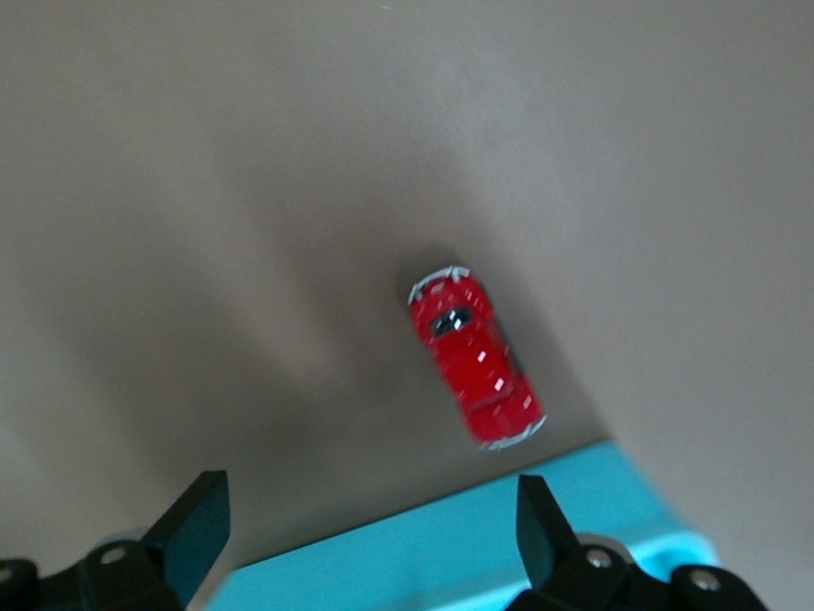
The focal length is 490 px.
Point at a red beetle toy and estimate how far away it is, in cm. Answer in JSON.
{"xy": [455, 325], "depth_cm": 26.9}
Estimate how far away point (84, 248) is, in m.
0.31
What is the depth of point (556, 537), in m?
0.12
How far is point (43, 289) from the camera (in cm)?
31.8
